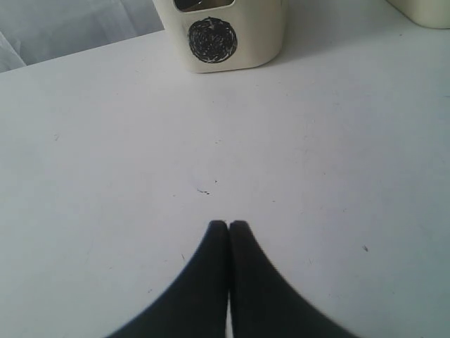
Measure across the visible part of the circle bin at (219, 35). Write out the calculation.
Real size: about 15.3 cm
Edges: (170, 36), (283, 36)
Size in the image = 283 - 170 = 113 px
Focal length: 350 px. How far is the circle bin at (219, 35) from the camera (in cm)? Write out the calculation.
Depth = focal length * real size / size in the image = 350 * 15.3 / 113 = 47.4 cm
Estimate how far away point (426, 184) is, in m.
0.277
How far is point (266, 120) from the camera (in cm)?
39.0
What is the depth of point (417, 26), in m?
0.462
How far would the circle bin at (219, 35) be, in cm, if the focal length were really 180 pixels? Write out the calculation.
Depth = focal length * real size / size in the image = 180 * 15.3 / 113 = 24.4 cm
